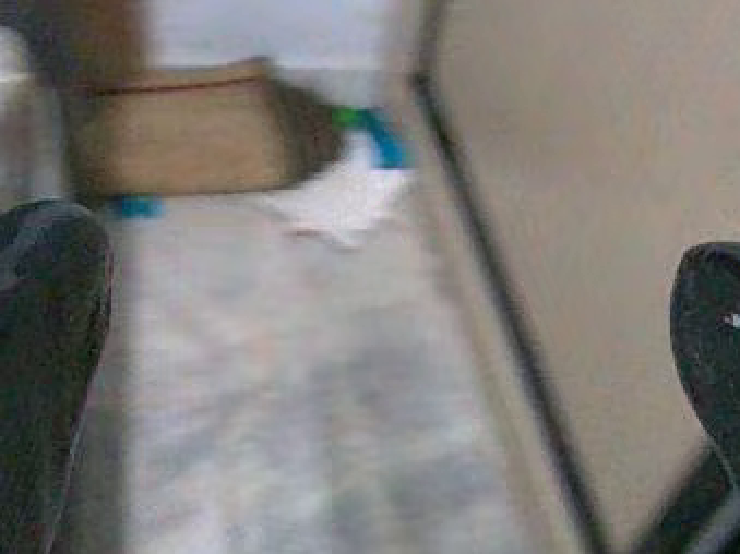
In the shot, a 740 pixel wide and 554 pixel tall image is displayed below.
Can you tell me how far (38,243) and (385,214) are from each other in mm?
1113

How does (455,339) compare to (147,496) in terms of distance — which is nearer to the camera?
(147,496)

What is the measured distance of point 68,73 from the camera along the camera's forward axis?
86.1 centimetres

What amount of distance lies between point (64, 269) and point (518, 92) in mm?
891

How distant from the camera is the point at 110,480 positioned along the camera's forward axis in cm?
89.1

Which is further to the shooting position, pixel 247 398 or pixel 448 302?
pixel 448 302

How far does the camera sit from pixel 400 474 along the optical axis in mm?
943

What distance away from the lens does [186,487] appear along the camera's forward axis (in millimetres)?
900

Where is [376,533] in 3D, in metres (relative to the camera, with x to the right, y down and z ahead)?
(0.005, 0.250, 0.898)

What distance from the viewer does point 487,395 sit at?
1.007 meters

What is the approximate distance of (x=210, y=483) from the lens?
0.907m

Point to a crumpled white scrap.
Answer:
[337, 203]

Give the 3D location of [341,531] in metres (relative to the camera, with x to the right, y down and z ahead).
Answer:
(-0.029, 0.248, 0.894)

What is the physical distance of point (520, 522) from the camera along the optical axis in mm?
924

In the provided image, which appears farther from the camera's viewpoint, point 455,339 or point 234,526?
point 455,339

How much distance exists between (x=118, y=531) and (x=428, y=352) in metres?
0.394

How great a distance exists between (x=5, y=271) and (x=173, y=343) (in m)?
0.955

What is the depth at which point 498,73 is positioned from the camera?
3.225ft
